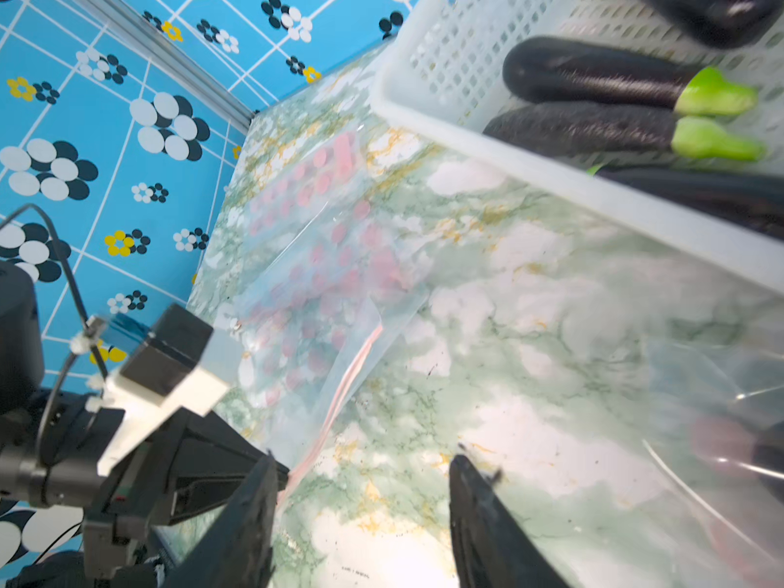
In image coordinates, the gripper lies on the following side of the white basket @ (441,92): left.
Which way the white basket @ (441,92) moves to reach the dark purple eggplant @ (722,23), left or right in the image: right.
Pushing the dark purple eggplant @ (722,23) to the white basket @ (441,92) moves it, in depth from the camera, farther
